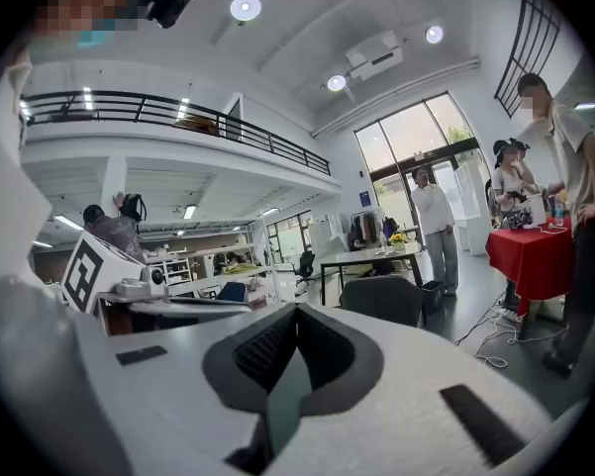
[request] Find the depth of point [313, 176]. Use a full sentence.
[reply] Seen from the camera, point [313, 176] lies at a depth of 385.1 cm.
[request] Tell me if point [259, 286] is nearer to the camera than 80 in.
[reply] nope
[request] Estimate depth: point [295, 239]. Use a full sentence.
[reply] Point [295, 239] is at a depth of 687.0 cm.
